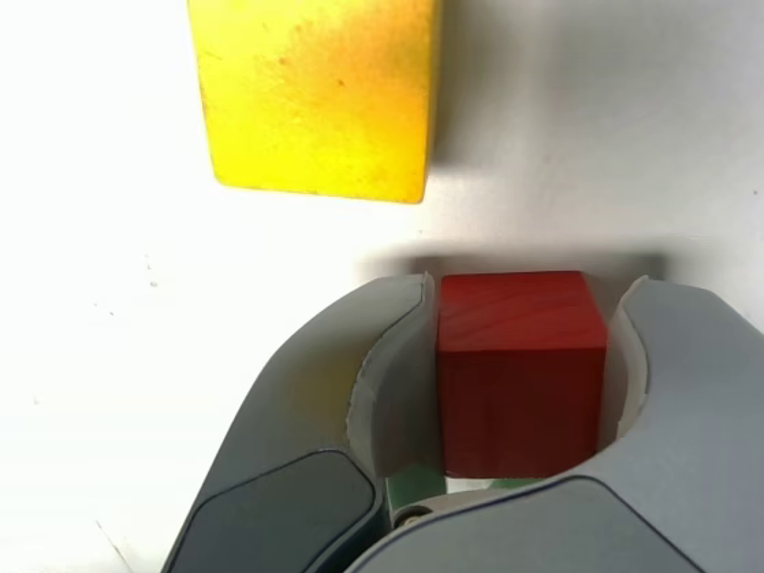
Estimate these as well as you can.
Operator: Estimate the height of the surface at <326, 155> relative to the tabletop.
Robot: Approx. 4.0 centimeters
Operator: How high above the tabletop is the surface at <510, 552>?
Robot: Approx. 10.2 centimeters
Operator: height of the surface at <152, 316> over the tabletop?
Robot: Approx. 0.0 centimeters
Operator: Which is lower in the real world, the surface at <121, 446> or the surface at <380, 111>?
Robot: The surface at <121, 446>
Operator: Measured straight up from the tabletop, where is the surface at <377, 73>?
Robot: Approx. 4.0 centimeters
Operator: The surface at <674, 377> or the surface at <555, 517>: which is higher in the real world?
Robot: The surface at <555, 517>
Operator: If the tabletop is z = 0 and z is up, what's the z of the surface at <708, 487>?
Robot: Approx. 9.4 centimeters
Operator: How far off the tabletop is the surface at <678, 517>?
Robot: Approx. 9.8 centimeters
